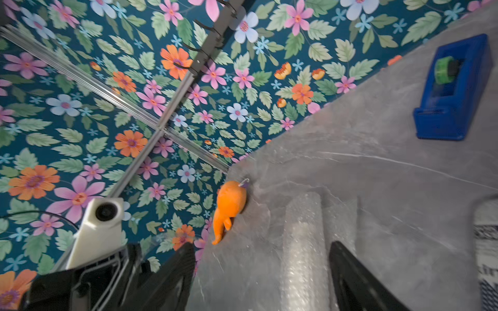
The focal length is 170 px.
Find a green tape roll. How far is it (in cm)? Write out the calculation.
Pixel: (443, 79)
Edge pixels: (444, 57), (444, 83)
Size in pixels = 83 - 57 = 26 px
True size ≈ 4.1 cm
Distance from the camera = focal length · true size / size in pixels = 170 · 4.1 / 26 = 26.8 cm
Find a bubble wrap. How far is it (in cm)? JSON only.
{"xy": [305, 264], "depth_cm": 31.1}
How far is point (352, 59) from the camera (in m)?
0.493
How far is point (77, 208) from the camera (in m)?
0.566
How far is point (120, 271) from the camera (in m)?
0.159
